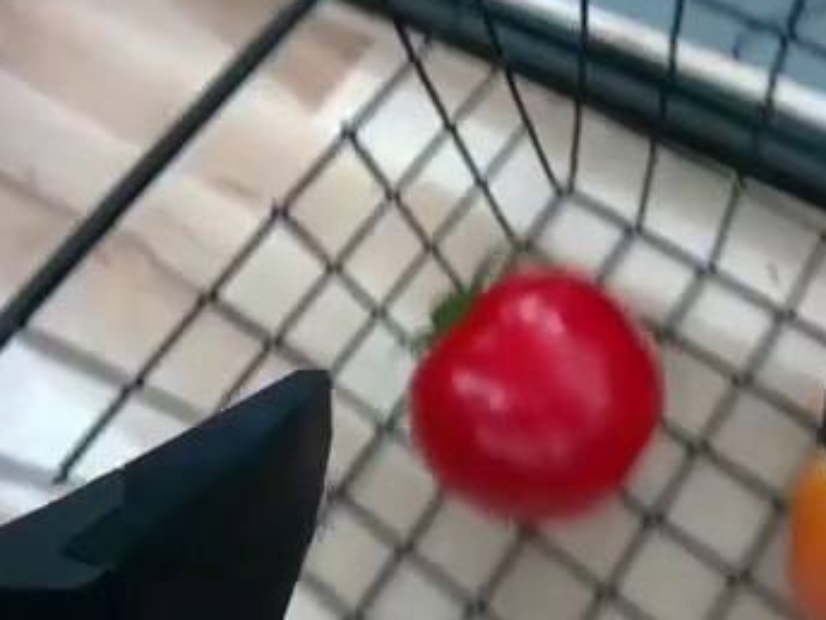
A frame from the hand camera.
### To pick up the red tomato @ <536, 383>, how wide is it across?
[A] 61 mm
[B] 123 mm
A

